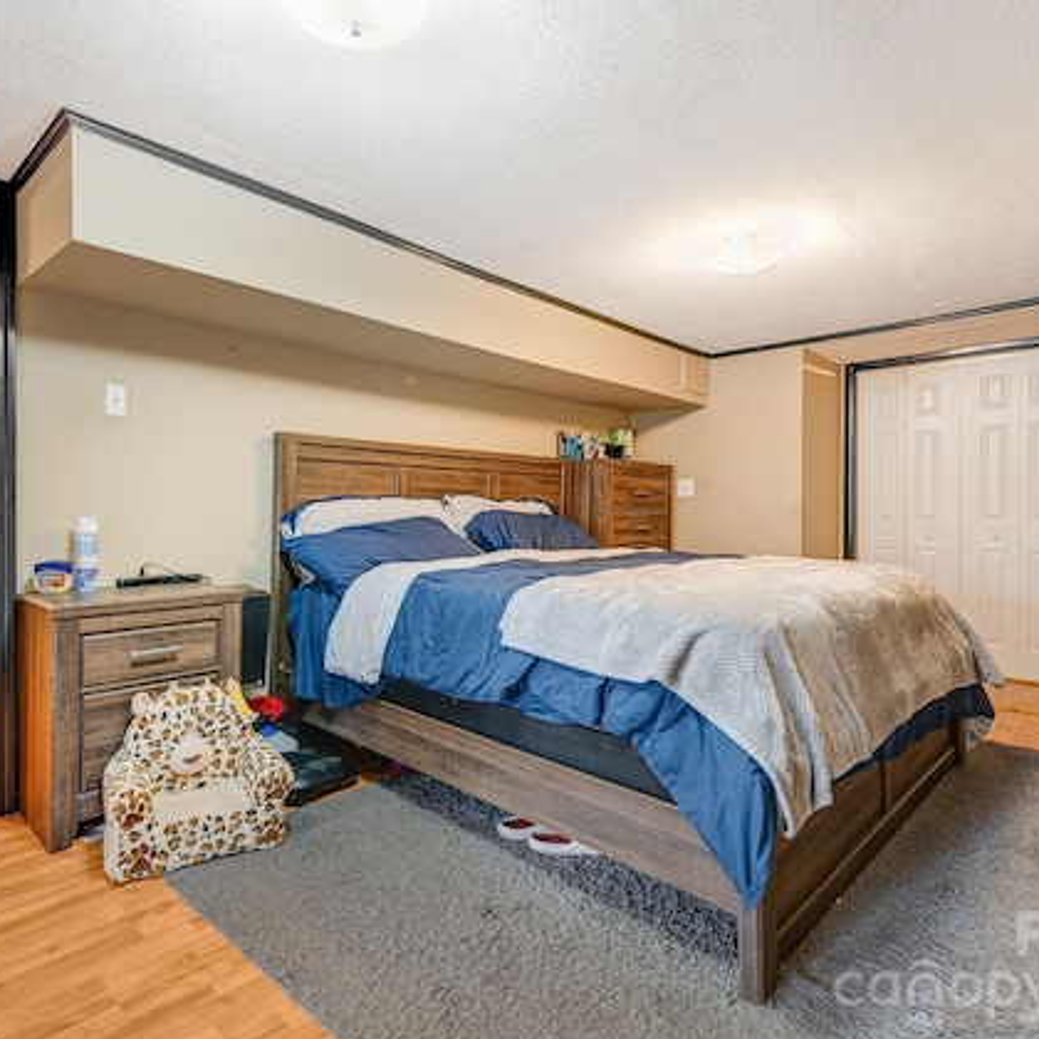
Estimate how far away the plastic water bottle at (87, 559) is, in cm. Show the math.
Opposite edges: (85, 516), (85, 593)
Actual span ≈ 26.6 cm
Span in the image = 593 − 516 = 77 px
Focal length ≈ 710 px
Distance from the camera = focal length × actual span / span in the image = 710 × 26.6 / 77 = 245.3 cm
